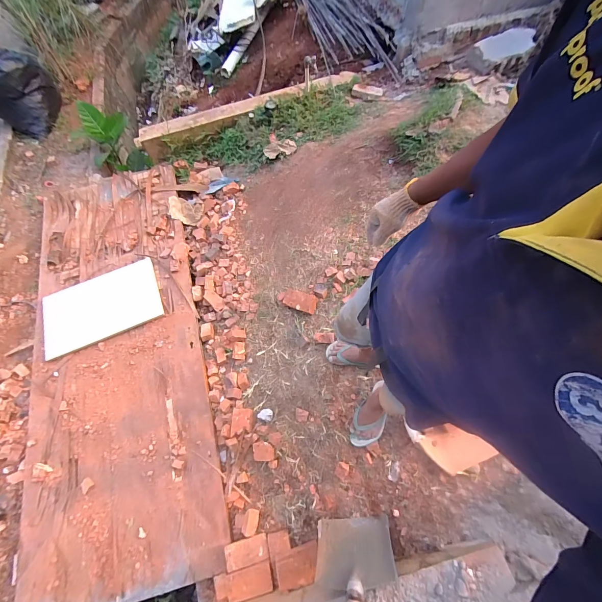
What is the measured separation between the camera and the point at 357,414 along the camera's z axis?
1.185 metres

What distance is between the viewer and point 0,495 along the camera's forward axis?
3.987ft

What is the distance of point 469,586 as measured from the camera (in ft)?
2.788

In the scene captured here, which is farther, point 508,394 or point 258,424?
point 258,424

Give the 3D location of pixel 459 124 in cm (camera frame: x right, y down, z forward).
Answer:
(78.5, -87.1, 155.4)

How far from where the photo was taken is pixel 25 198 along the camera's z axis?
5.789 ft

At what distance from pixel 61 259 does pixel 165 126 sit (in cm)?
90.8

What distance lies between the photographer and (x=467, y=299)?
0.240 meters

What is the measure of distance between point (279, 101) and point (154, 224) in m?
0.985

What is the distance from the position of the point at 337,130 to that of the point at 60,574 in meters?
2.314

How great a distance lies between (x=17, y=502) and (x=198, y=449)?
27.33 inches

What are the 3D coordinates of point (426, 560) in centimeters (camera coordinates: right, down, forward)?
(37.0, 76.6, 92.6)

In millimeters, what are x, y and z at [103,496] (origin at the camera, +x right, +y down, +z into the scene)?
(-761, 755, 1213)

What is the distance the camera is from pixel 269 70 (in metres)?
2.136

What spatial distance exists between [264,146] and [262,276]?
2.640 ft

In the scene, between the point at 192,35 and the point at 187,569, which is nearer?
the point at 187,569

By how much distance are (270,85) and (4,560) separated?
2.808m

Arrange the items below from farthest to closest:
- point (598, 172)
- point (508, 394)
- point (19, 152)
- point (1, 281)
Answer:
point (19, 152)
point (1, 281)
point (508, 394)
point (598, 172)

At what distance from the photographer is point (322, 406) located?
4.144 feet

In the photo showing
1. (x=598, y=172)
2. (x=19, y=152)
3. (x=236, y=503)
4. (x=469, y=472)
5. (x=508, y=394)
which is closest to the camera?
(x=598, y=172)

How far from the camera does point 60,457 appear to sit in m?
1.262

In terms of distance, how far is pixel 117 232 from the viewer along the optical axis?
166.5cm

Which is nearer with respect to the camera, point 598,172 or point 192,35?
point 598,172
